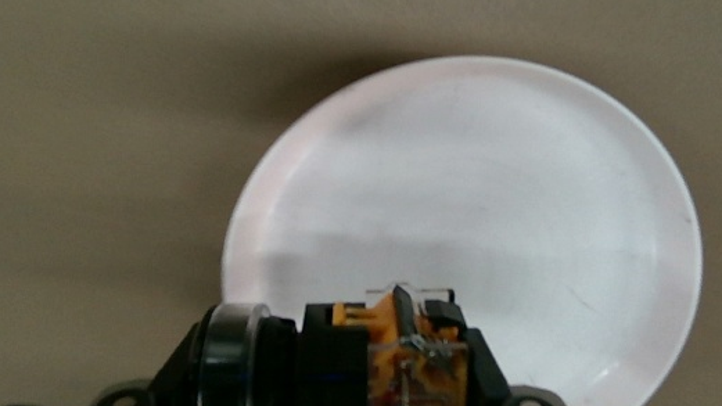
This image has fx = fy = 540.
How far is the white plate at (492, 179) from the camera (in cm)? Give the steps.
Actual size: about 16.7 cm
Edge pixels: (274, 145), (699, 291)
Size in the image = sqrt((699 - 274)^2 + (291 - 145)^2) = 449 px
Depth = focal length * actual size / size in the image = 540 * 16.7 / 449 = 20.1 cm
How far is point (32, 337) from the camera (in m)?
0.227
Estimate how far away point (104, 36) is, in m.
0.194
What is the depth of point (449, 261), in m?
0.213
